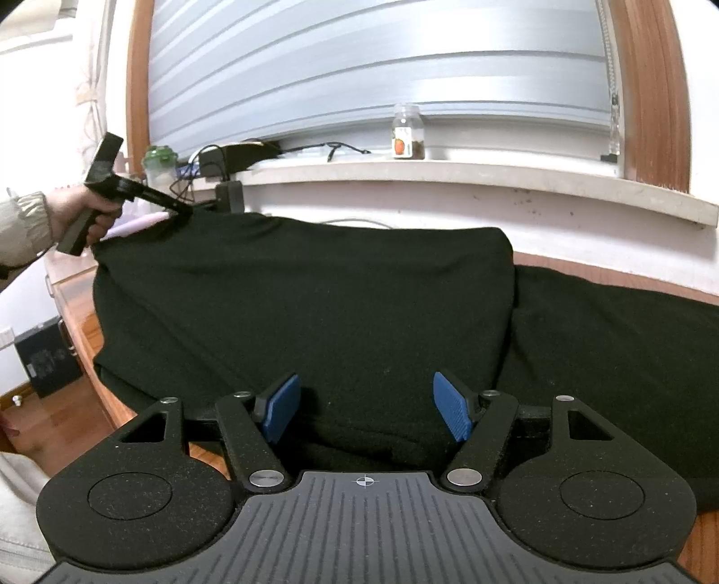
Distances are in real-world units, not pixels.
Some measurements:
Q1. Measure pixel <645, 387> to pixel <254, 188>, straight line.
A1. Roughly 0.706 meters in a straight line.

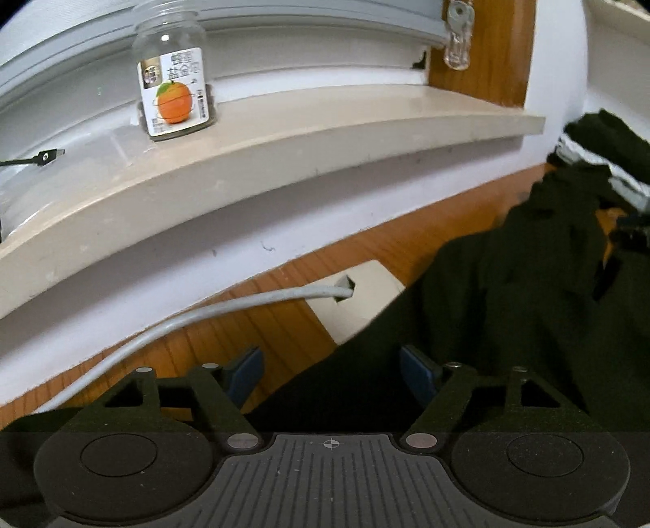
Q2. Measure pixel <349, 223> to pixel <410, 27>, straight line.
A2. Roughly 0.226 meters in a straight line.

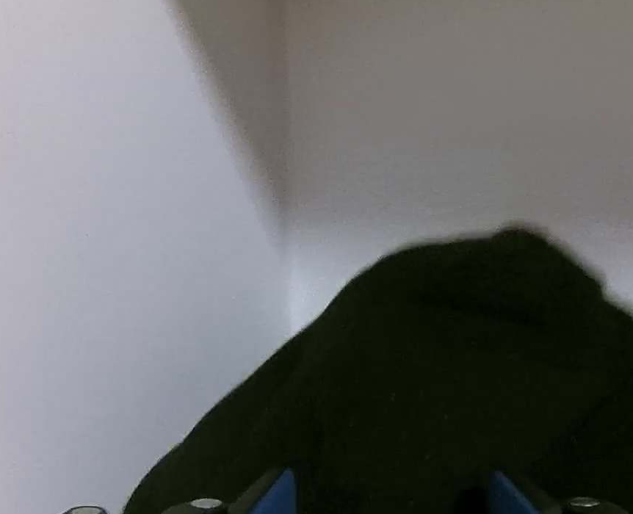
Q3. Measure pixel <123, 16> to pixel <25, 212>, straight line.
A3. Roughly 0.119 meters in a straight line.

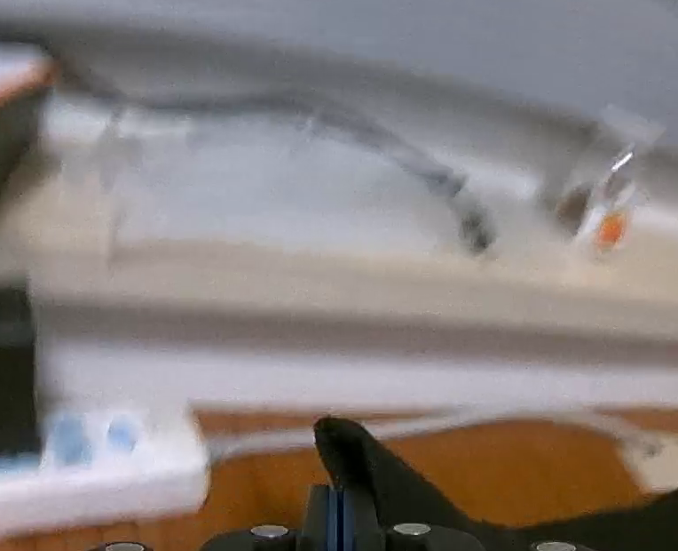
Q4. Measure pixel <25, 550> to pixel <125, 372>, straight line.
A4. Roughly 0.111 meters in a straight line.

